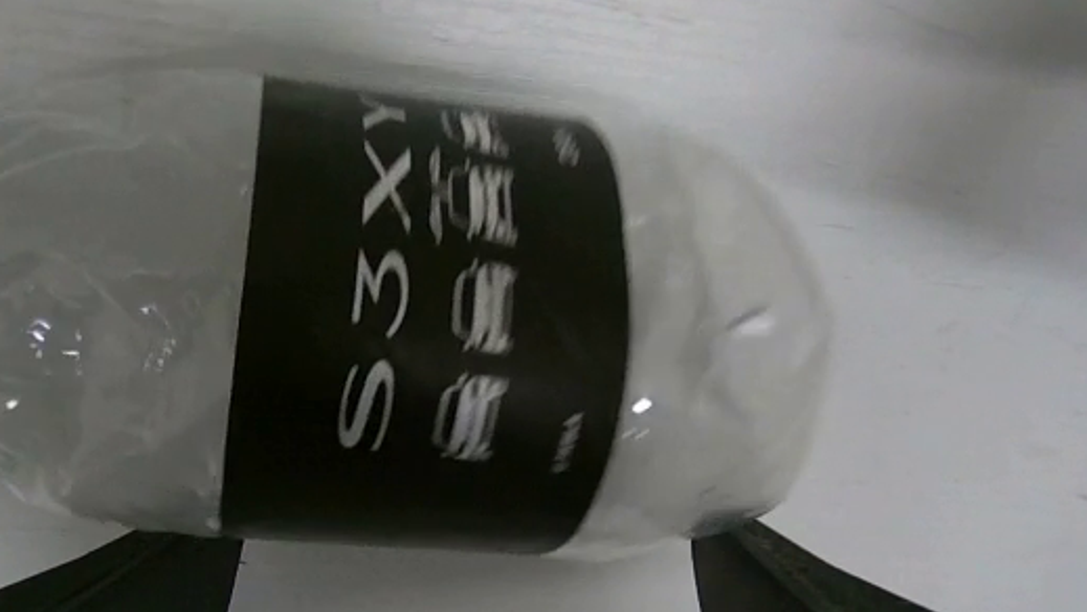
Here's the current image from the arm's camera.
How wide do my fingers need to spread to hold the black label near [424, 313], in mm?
~45 mm
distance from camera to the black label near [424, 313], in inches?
~3.7 in
